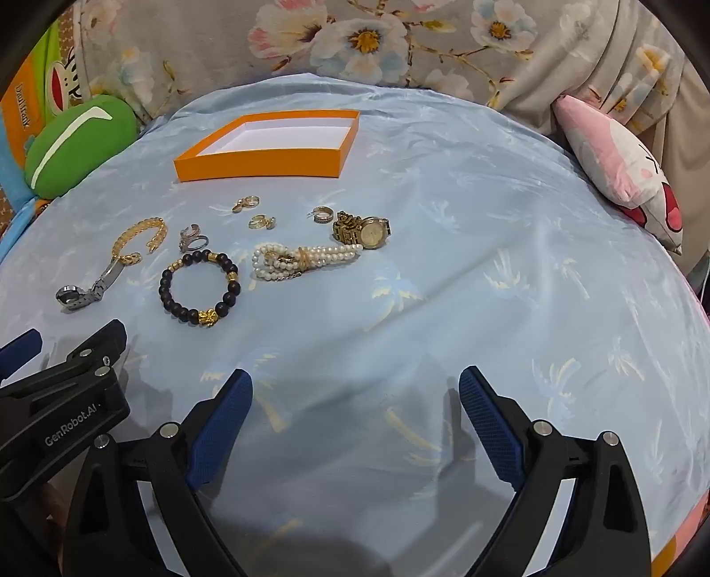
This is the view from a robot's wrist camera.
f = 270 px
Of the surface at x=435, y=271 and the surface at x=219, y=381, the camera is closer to the surface at x=219, y=381.
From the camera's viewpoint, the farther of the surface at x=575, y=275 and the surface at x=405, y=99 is the surface at x=405, y=99.
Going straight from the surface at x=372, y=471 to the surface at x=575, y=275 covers 0.231 m.
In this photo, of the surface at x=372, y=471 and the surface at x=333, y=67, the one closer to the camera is the surface at x=372, y=471.
